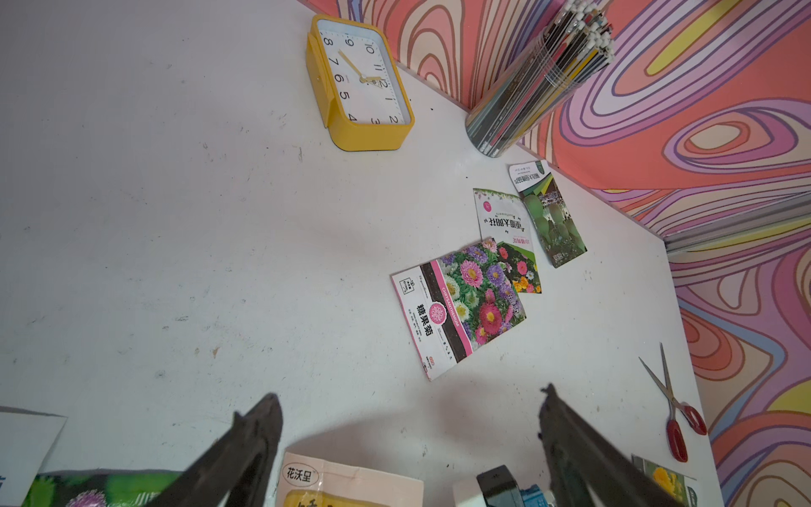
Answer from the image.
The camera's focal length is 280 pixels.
Query: Which side of the seed packet near (502, 213) do I put my fingers on to slide it closer to the gripper, left or right, in the camera view?
Result: right
Query: Cropping away the lower part of the picture bit by bit, which of the flower packet near (460, 303) or the seed packet near (502, 213) is the last to remain?
Result: the seed packet
Query: A caption banner slides in from one edge of the photo. From which edge, top or bottom, must it come to cover the flower packet near (460, 303) before the seed packet near (502, 213)?
Result: bottom
